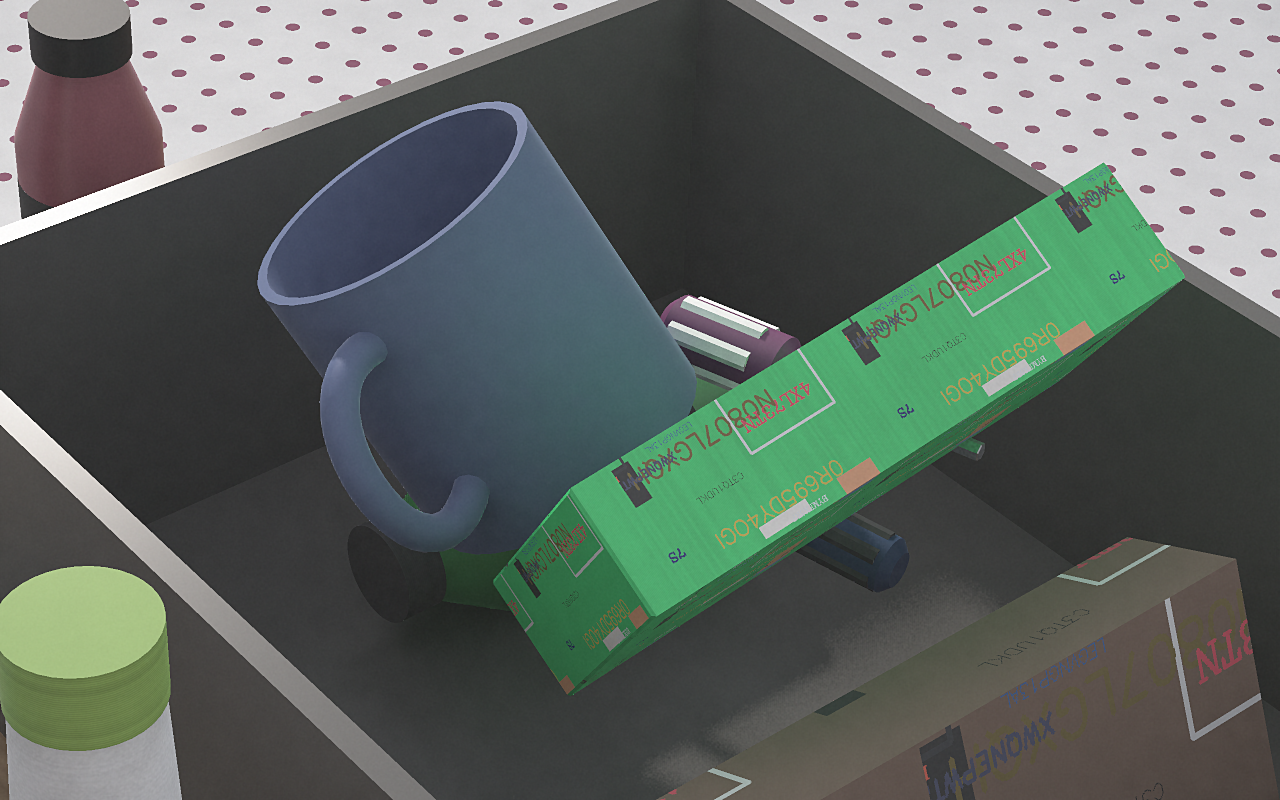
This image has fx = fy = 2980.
Camera-to-mug seen at (x=470, y=332) range? approx. 756 millimetres
What distance is the box seen at (x=831, y=428) from the camera at? approx. 708 millimetres
Depth estimate for the point at (x=593, y=140), please. approx. 948 millimetres
